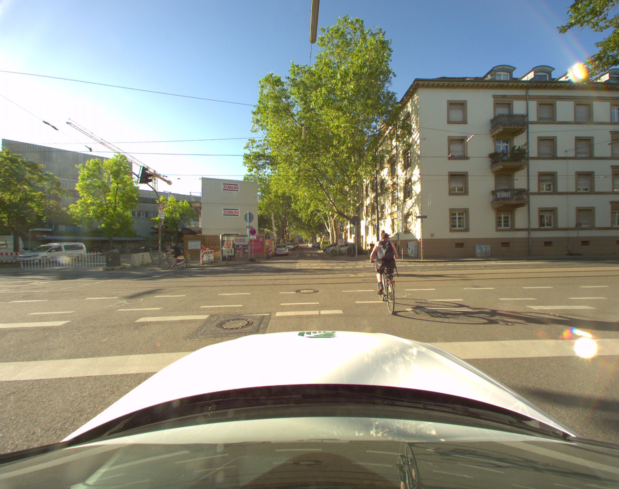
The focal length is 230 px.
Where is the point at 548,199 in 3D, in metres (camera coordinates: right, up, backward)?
(20.95, 3.88, -20.71)

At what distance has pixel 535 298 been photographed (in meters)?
6.11

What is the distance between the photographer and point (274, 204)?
70.4 meters

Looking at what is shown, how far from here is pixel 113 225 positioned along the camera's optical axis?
34.6 metres

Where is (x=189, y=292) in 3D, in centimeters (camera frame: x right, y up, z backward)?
(-411, -160, -768)

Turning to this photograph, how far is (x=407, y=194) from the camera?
918 inches

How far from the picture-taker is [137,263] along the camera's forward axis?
18662mm

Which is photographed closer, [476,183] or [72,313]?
[72,313]

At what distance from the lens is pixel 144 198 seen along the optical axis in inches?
2372

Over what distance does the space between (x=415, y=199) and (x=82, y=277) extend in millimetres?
24108

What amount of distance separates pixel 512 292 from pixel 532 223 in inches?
770

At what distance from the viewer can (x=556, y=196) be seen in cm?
2078

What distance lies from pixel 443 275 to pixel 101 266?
25.0 m

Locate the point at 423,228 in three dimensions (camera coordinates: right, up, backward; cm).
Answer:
(958, 127, -2019)

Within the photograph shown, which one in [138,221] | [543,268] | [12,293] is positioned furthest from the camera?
[138,221]

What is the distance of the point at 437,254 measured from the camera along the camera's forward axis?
20205 millimetres

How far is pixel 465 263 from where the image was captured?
15.4 meters

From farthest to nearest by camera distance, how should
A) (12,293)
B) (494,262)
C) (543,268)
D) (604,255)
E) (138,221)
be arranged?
1. (138,221)
2. (604,255)
3. (494,262)
4. (543,268)
5. (12,293)

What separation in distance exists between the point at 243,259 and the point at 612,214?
3476cm

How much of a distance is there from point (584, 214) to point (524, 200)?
23.3 ft

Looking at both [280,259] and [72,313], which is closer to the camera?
[72,313]

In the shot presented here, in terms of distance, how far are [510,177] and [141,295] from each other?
90.9 ft

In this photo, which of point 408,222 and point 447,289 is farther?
point 408,222
